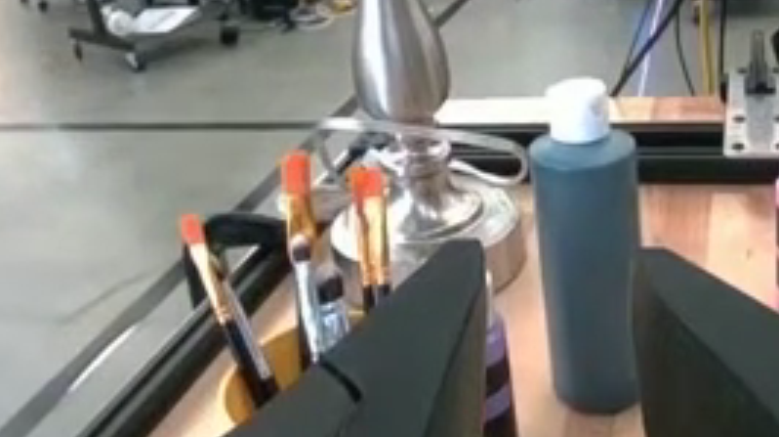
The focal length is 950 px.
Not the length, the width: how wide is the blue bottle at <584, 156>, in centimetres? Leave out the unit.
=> 4.6
